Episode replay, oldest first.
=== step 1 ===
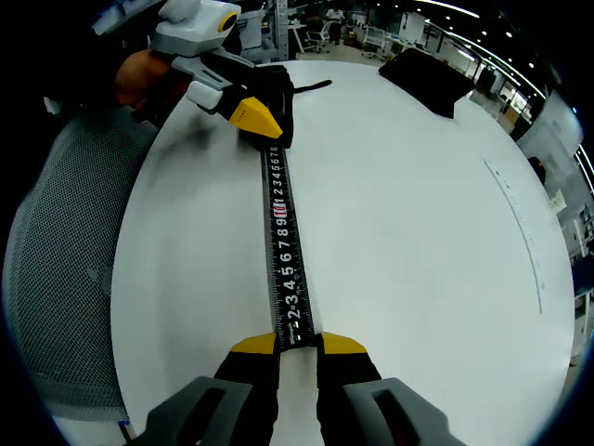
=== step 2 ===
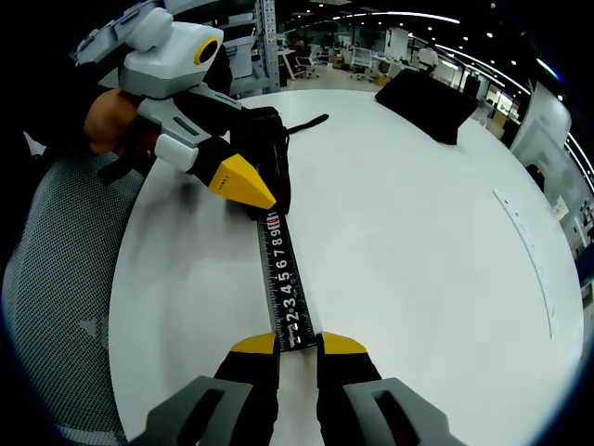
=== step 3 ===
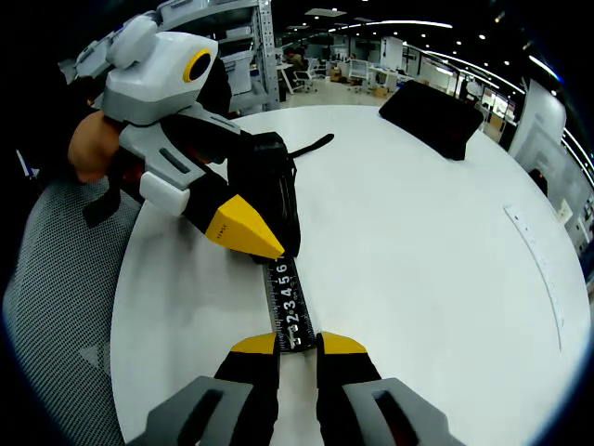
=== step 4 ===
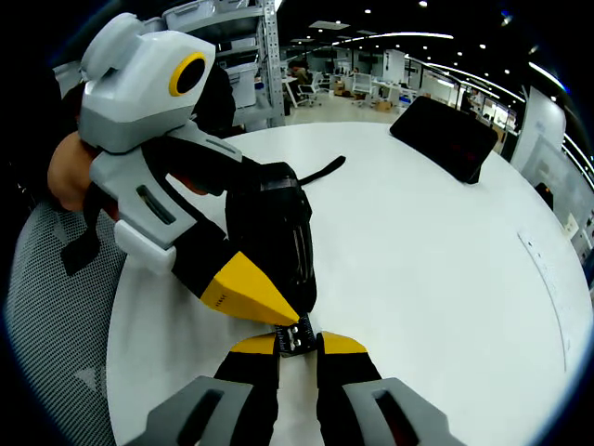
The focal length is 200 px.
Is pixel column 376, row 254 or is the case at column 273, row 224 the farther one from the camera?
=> Pixel column 376, row 254.
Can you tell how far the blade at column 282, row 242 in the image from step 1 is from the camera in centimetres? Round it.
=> Depth: 14 centimetres.
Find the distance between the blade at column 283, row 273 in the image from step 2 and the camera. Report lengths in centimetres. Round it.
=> The camera is 13 centimetres from the blade at column 283, row 273 in the image from step 2.
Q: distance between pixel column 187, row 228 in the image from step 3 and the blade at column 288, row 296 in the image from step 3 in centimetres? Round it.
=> Just about 15 centimetres.
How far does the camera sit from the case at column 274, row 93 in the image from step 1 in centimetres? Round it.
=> Roughly 16 centimetres from the viewpoint.
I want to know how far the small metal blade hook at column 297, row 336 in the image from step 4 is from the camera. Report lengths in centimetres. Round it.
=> Its depth is about 11 centimetres.
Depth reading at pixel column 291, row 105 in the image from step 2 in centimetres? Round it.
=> 37 centimetres.
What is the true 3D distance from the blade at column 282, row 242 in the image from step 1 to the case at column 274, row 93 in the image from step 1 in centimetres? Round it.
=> I get 15 centimetres.
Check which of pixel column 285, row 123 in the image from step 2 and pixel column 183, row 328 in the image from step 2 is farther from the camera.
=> Pixel column 285, row 123 in the image from step 2 is deeper.
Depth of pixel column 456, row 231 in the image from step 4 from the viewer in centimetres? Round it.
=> The camera is 18 centimetres from pixel column 456, row 231 in the image from step 4.
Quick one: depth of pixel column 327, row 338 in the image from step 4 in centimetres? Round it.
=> Its depth is about 10 centimetres.
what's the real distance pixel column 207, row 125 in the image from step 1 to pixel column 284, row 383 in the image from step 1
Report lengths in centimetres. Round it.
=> They're about 32 centimetres apart.
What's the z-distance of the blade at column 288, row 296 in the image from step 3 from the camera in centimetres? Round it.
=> That's 12 centimetres.
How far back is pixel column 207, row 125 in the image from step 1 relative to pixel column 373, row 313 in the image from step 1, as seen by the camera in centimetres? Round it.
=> 11 centimetres, approximately.
